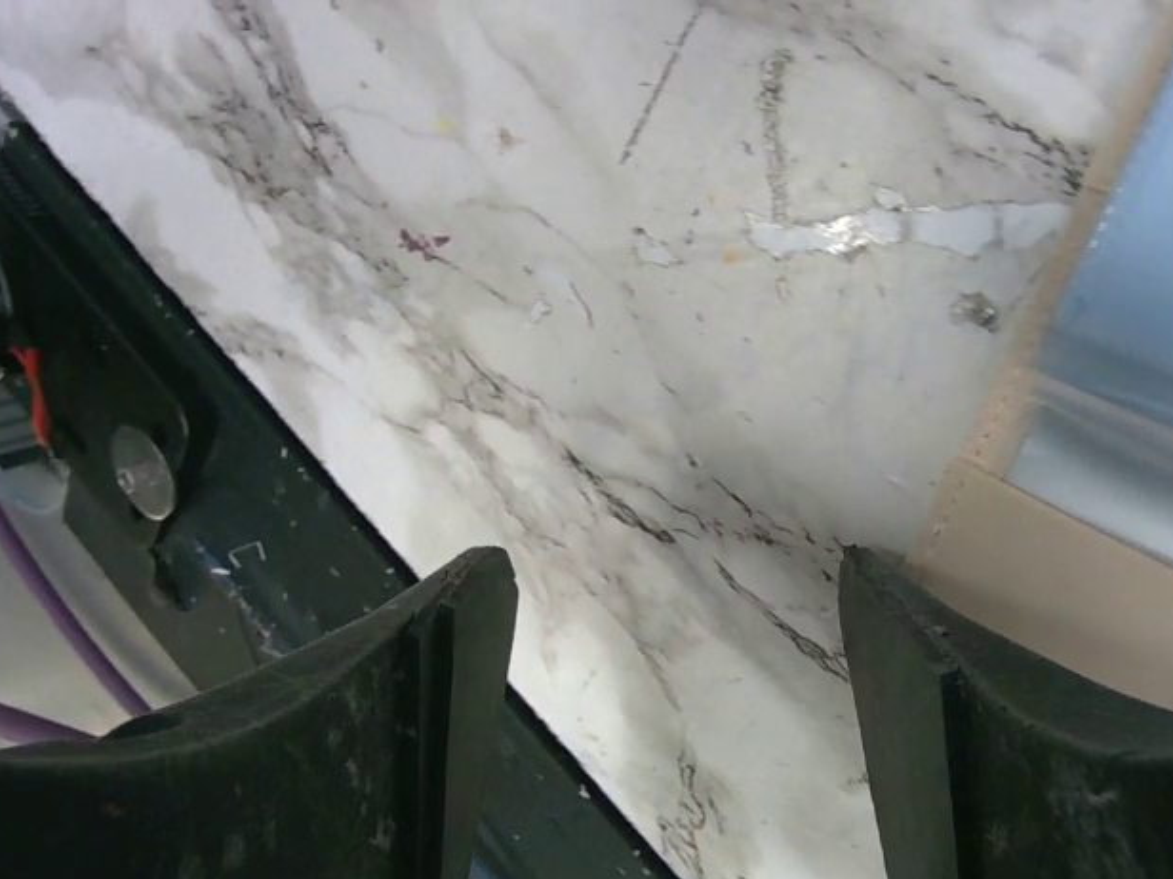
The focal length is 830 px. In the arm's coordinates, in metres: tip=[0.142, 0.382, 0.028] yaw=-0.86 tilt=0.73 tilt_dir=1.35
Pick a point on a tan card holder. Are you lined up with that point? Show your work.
Tan card holder: at (1082, 619)
Spot straight below the gripper: (719, 533)
Error right in the picture ≈ 0.067 m
Error up in the picture ≈ -0.002 m
Picture right, in the arm's axes = (cos(yaw), sin(yaw)) = (cos(-0.86), sin(-0.86)) = (0.652, -0.758)
Picture up, in the arm's axes = (-sin(yaw), cos(yaw)) = (0.758, 0.652)
Move = error right × picture right + error up × picture up = 0.067 × (0.652, -0.758) + (-0.002) × (0.758, 0.652) = (0.042, -0.052) m
Target = tip + move = (0.142, 0.382) + (0.042, -0.052) = (0.184, 0.330) m
Distance to move = √(0.042² + (-0.052)²) = 0.067 m
Lined up (within 0.02 m)? 0.067 ≥ 0.02, so no
